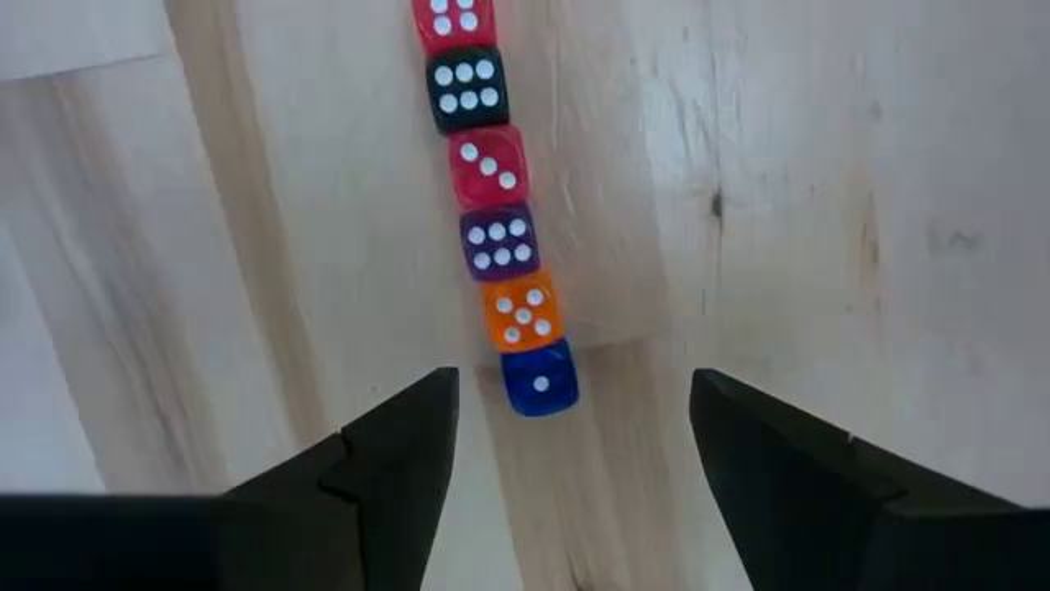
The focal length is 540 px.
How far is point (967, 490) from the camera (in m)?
0.061
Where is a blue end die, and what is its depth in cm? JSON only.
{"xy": [537, 370], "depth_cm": 10.4}
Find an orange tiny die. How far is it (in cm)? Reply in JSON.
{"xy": [522, 317], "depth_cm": 10.1}
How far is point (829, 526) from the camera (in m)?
0.065
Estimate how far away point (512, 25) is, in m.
0.104
